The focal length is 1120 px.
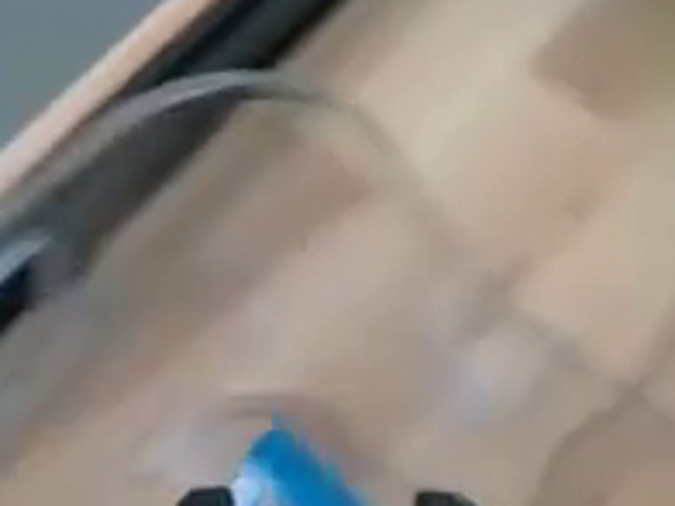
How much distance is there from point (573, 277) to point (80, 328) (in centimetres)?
12.5

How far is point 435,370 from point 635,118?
3.68 inches

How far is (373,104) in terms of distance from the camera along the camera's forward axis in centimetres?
31.4

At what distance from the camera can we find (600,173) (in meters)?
0.305

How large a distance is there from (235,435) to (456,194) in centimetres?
8.8

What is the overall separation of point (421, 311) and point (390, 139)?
0.052 metres

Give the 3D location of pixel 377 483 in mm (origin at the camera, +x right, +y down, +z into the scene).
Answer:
(9, 54, 261)

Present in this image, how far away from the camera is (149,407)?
26.8 cm

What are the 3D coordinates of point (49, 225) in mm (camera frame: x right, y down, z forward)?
(-73, -7, 276)

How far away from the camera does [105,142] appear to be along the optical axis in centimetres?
28.6

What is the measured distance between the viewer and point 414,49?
32.3cm

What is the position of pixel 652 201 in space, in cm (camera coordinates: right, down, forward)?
(8.1, -1.3, 30.1)

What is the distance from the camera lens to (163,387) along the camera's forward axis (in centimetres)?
27.1

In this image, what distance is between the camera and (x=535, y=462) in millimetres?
265

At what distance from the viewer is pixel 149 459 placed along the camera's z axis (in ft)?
0.858

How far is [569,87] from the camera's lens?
0.319 meters
